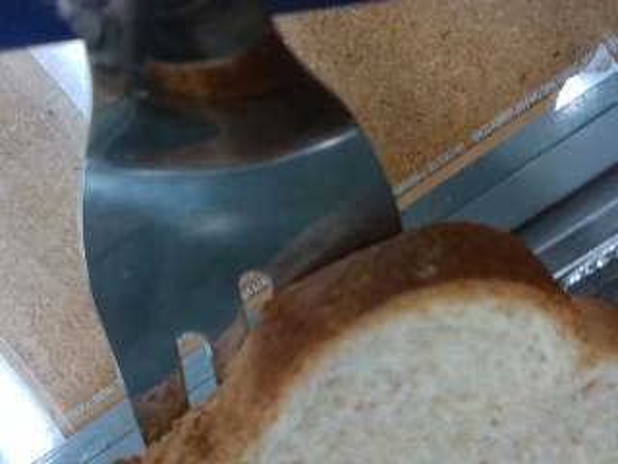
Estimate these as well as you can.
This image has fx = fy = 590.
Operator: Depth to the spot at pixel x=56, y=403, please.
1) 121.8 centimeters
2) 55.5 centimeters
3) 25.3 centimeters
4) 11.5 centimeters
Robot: 3) 25.3 centimeters
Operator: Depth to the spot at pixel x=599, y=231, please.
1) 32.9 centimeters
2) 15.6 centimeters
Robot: 2) 15.6 centimeters
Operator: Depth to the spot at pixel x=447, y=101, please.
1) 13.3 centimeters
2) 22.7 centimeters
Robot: 2) 22.7 centimeters
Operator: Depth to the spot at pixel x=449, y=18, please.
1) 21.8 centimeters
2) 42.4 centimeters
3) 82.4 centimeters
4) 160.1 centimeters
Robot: 1) 21.8 centimeters
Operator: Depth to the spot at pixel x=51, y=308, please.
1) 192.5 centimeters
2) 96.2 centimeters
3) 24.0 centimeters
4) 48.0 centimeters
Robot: 3) 24.0 centimeters
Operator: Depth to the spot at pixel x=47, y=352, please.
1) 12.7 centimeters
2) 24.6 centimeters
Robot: 2) 24.6 centimeters
